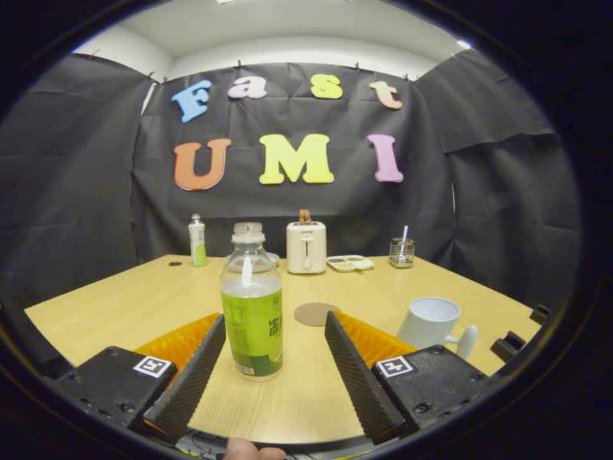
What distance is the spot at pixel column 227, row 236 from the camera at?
0.878 m
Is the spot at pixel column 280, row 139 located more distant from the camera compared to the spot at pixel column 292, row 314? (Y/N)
Y
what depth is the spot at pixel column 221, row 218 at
0.874 m
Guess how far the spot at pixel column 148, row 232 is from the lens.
0.832 m
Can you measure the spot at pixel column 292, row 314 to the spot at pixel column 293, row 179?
0.712 m
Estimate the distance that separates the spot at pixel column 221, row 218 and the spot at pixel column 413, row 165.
1.021 m
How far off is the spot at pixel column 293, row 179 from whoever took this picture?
0.910 m
